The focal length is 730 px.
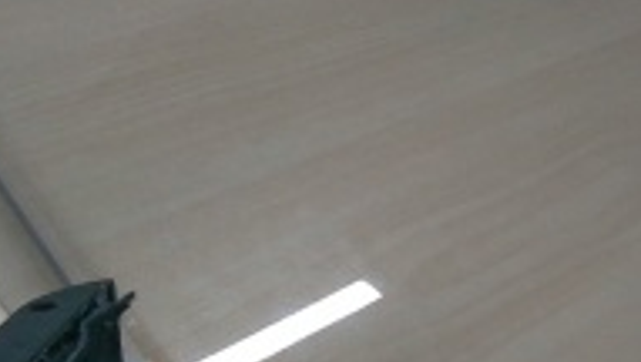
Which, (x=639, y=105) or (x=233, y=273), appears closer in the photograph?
(x=233, y=273)

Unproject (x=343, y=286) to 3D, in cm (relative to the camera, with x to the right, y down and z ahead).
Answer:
(0.6, 2.5, 17.3)

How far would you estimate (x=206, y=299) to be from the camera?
159 millimetres

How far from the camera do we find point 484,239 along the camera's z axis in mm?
197

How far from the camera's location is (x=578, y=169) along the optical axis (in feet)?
0.754

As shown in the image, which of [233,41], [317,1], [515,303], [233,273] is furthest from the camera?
[317,1]

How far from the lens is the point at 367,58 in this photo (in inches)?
9.13

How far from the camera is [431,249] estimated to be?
0.620 feet

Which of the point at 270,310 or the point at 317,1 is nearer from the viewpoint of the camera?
the point at 270,310

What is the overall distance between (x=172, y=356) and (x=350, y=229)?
0.190 feet

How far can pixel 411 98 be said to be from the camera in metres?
0.226

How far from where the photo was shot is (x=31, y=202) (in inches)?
6.37

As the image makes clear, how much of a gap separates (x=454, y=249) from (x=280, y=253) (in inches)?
1.91

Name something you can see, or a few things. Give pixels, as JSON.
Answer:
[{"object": "clear lid", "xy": [374, 182]}]

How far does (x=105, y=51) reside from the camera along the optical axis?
0.652 ft

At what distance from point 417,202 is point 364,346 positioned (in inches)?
1.96

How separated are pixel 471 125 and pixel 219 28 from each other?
0.081 meters

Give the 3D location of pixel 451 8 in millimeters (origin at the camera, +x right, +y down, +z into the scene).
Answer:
(47, -61, 266)
